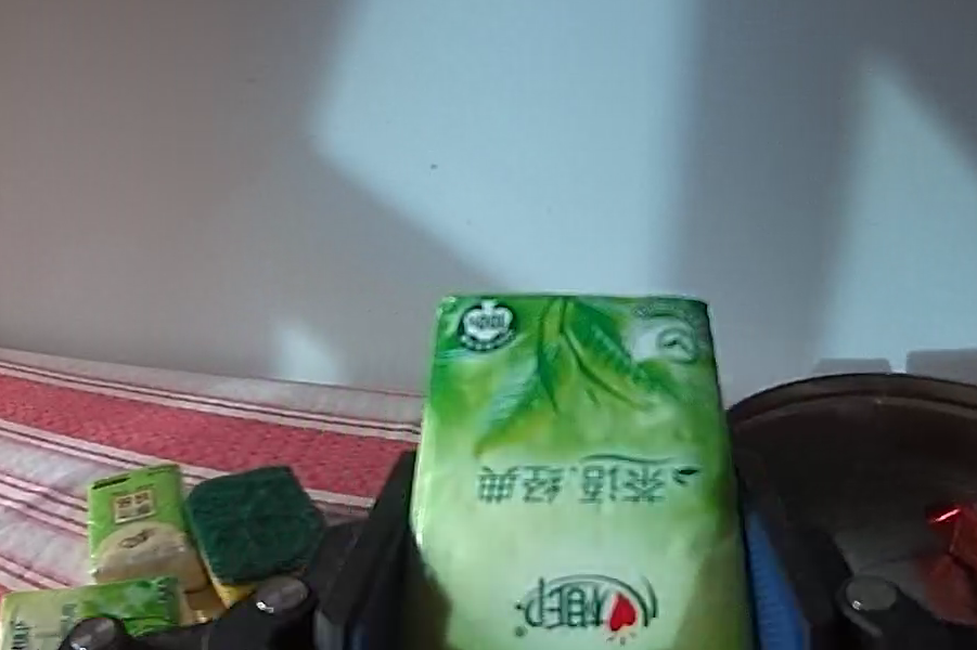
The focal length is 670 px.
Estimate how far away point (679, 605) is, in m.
0.087
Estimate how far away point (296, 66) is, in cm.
34.5
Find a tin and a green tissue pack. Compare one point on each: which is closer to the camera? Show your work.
Tin: at (921, 428), depth ~ 31.7 cm
Green tissue pack: at (585, 493), depth ~ 9.6 cm
Comparison: 9.6 < 31.7
Closer: green tissue pack
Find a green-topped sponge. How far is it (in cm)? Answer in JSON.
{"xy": [254, 520], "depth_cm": 23.5}
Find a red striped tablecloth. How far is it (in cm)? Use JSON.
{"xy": [53, 417], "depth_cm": 32.3}
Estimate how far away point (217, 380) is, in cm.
39.1
